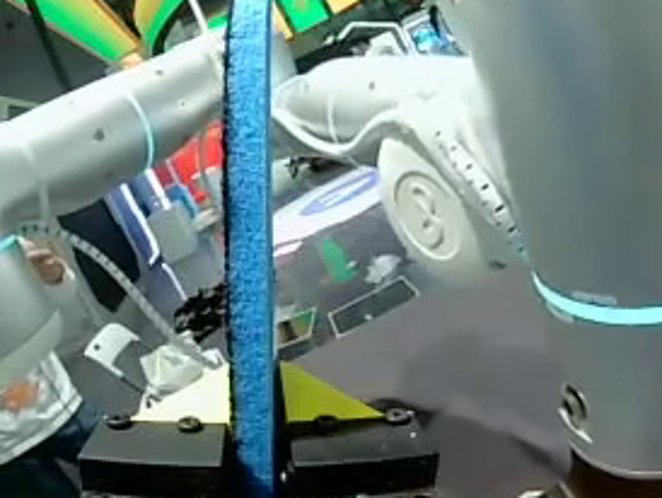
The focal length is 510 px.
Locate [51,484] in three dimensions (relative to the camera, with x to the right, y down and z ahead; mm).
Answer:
(-719, 671, 1135)

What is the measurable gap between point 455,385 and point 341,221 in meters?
3.99

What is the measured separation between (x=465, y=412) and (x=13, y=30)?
8010 millimetres

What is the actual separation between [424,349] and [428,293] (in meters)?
0.20

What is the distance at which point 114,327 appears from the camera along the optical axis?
2172 millimetres

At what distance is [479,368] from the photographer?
0.72 meters

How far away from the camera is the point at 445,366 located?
0.77m

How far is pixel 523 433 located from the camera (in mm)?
557

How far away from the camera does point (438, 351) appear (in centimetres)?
82.5

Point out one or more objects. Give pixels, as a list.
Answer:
- insole [247, 255]

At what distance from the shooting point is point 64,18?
254.43 inches

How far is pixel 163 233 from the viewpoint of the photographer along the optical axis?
7.09 metres

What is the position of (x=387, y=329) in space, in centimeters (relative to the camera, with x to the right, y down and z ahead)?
(11.1, 15.7, 97.8)

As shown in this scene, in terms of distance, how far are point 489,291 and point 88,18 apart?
7.91 m

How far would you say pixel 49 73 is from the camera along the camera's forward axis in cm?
642.7
